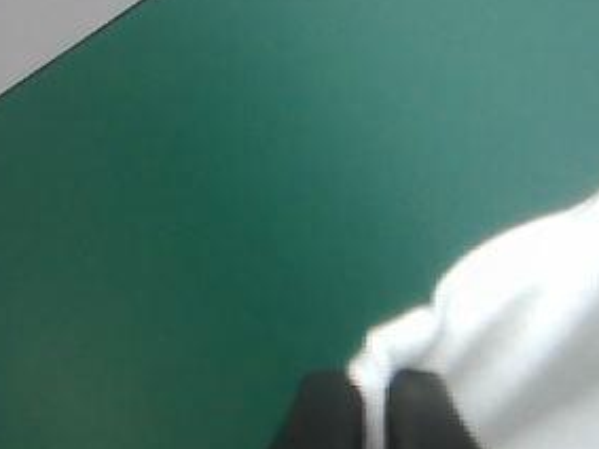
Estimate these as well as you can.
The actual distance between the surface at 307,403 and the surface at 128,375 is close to 38.5 centimeters.
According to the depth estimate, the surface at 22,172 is 54.8 centimeters from the camera.
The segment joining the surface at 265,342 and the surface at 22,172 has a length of 17.3 centimeters.
